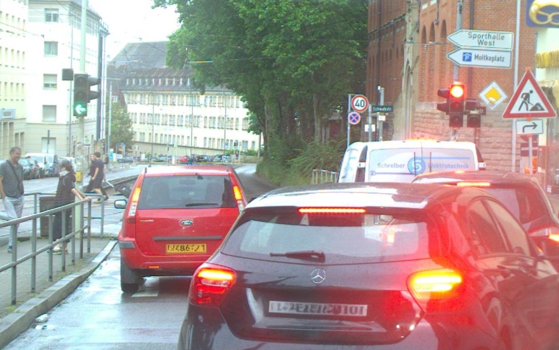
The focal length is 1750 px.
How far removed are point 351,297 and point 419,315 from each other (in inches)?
14.5

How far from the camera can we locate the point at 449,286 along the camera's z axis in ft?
29.6

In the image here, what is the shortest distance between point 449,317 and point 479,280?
0.26 m

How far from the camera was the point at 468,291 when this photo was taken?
900 cm

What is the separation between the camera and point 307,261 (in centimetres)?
911

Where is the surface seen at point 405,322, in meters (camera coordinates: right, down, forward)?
(0.65, 0.75, 9.04)

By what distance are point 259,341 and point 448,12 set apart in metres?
57.7

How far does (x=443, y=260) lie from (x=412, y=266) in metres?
0.16

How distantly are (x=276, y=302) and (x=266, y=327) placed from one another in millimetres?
314

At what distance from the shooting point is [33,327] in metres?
15.6

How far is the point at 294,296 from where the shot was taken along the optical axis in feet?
30.0

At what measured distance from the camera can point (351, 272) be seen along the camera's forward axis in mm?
9085

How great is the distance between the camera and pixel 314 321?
9094 mm

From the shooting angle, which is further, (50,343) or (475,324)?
(50,343)

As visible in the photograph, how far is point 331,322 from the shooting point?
9103 mm

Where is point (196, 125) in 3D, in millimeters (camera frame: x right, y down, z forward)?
(-449, -261, 9405)

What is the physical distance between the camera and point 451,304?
356 inches

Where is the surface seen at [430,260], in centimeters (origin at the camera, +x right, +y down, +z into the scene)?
(78, 44, 903)

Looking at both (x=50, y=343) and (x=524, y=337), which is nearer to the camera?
(x=524, y=337)

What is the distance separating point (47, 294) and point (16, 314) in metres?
2.89
